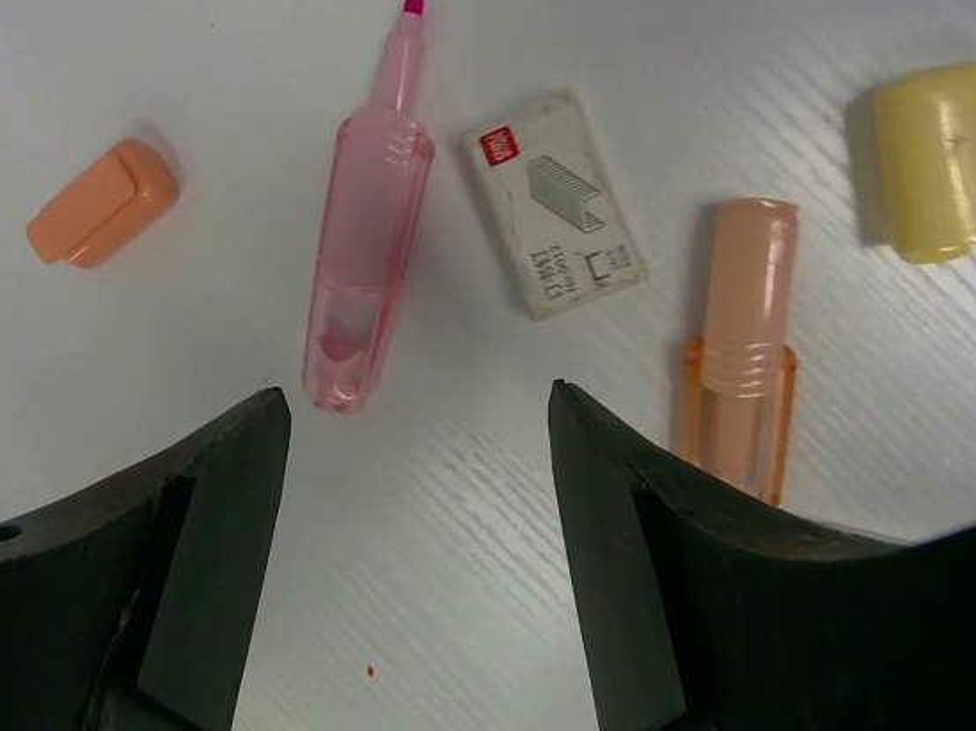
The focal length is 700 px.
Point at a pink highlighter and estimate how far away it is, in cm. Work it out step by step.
Location: (385, 153)
Edges: (329, 193), (420, 211)
Apparent span = sqrt((420 - 329)**2 + (211 - 193)**2) = 93 px
Real span ~ 2.6 cm
Depth = focal length * real span / apparent span = 700 * 2.6 / 93 = 19.6 cm
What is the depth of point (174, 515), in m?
0.086
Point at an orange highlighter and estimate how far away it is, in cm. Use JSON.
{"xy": [740, 368], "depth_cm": 17.2}
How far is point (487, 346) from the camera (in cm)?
19.9
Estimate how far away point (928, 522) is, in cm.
17.9
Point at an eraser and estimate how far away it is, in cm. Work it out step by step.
Location: (570, 243)
Edges: (516, 112), (591, 298)
Apparent span = sqrt((591 - 516)**2 + (298 - 112)**2) = 201 px
Real span ~ 4.9 cm
Depth = focal length * real span / apparent span = 700 * 4.9 / 201 = 17.1 cm
